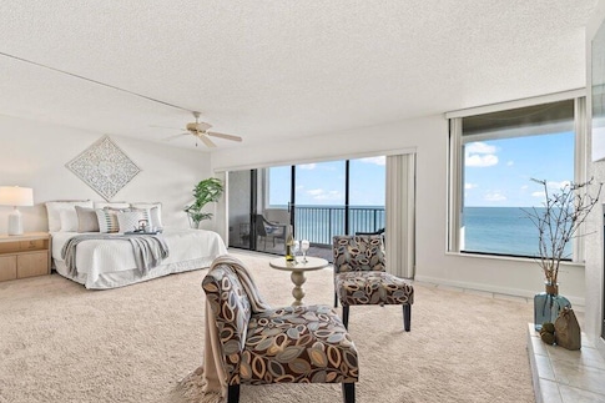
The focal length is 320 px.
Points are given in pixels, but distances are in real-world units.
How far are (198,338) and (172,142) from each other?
4.80 meters

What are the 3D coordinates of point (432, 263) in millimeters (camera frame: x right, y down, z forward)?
(1761, 852, 4299)

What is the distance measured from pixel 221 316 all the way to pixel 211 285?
0.15 meters

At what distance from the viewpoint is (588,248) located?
2.18 m

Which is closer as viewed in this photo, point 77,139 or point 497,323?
point 497,323

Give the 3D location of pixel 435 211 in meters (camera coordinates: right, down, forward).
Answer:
(1.79, 0.14, 4.26)

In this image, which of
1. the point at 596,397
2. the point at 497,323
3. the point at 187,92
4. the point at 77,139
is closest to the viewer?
the point at 596,397

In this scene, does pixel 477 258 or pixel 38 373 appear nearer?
pixel 38 373

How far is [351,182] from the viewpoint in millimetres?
5800

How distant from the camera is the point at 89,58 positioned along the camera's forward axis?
2677 millimetres

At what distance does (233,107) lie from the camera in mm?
4053

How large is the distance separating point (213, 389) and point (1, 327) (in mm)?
2247

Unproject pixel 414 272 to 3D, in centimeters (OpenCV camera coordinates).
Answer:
(159, 101, 448)

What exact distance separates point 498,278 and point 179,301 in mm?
3737

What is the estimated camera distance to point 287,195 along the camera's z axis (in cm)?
685

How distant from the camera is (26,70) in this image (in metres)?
2.95

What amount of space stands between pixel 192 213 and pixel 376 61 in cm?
534

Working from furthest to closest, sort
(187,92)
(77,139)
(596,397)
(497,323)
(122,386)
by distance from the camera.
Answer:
(77,139), (187,92), (497,323), (122,386), (596,397)

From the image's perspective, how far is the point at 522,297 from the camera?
3.65 m

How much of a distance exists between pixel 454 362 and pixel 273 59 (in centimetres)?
271

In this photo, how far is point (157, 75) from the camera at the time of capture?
305cm

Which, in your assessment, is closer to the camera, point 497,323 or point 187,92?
point 497,323

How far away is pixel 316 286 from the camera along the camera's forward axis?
416cm
